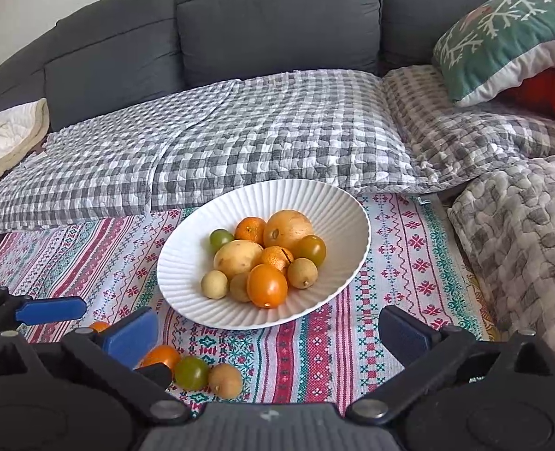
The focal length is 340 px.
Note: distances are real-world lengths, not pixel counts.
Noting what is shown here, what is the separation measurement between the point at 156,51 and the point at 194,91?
22.5 centimetres

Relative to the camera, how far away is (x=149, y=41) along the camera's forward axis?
0.891 m

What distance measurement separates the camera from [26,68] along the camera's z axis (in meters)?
1.024

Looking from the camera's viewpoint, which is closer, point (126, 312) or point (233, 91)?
point (126, 312)

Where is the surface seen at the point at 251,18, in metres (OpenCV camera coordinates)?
(-0.063, -0.537, 0.772)

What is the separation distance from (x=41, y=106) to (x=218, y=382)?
1.242 metres

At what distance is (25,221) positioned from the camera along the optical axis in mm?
557

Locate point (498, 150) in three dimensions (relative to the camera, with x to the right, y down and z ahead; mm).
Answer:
(253, -87, 328)

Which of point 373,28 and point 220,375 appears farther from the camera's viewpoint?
point 373,28

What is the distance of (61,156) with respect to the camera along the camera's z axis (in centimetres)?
68.0

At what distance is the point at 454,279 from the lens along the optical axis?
280 millimetres

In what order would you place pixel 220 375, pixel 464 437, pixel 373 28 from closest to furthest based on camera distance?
pixel 464 437
pixel 220 375
pixel 373 28

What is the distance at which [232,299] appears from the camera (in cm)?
30.5

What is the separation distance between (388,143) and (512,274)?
25.1 cm

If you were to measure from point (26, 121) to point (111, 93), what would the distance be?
1.356ft

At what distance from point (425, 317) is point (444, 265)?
69 mm

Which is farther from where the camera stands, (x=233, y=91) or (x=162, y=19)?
(x=162, y=19)

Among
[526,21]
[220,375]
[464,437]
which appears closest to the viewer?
[464,437]

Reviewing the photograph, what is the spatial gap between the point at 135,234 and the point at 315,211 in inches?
9.91

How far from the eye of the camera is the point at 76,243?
0.477m

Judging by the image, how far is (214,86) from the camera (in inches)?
33.06

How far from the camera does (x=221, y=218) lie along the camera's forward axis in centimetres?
39.7

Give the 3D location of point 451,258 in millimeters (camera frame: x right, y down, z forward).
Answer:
(169, 31, 304)
